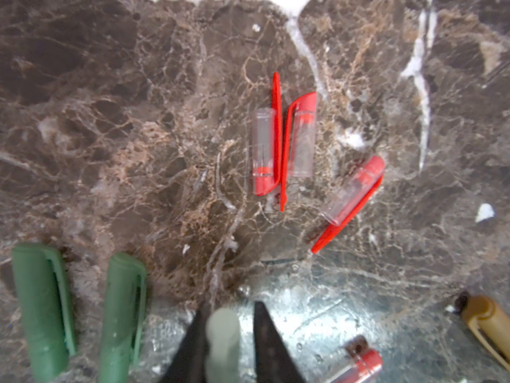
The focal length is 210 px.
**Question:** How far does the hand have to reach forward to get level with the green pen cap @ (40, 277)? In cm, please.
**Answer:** Ignoring sideways offset, the green pen cap @ (40, 277) is ahead of the fingertips along the approach axis by 0.6 centimetres.

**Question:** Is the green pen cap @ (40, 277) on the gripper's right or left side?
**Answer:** The side of the gripper that the green pen cap @ (40, 277) is on is the left.

